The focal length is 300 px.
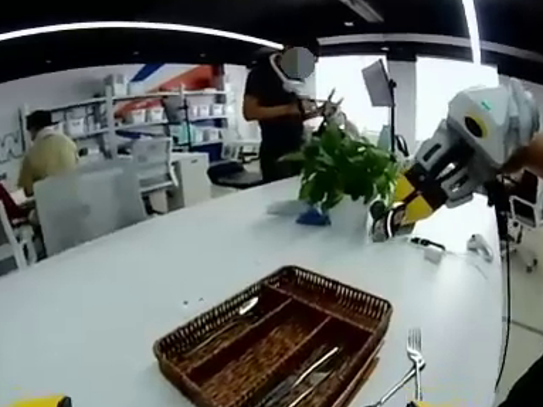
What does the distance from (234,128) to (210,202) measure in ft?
16.23

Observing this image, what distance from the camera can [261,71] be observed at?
5.576 ft

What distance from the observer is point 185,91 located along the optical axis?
5524 millimetres

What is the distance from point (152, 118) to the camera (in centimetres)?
501.9

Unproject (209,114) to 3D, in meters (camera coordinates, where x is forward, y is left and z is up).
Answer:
(5.795, 1.211, 1.841)

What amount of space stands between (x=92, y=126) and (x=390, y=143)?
15.325 feet

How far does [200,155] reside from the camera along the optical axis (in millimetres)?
3214

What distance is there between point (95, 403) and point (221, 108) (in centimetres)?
610.2

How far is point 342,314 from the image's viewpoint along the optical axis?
533 millimetres

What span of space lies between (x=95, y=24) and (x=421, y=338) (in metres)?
4.17

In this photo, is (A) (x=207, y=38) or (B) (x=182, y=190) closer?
(B) (x=182, y=190)

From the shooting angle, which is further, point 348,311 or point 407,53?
point 407,53

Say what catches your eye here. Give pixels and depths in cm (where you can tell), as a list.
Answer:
- potted plant (346, 182): 87.5 cm
- fork (392, 387): 35.7 cm
- thin dark stick (339, 404): 33.3 cm
- brown wicker tray (197, 352)
- white table (98, 316): 51.2 cm

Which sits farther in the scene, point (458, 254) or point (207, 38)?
point (207, 38)

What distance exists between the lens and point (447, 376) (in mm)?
364

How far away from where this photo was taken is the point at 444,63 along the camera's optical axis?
4.37m

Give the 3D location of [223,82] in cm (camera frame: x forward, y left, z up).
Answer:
(586.6, 93.8, 255.9)

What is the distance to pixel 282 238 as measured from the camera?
35.36 inches
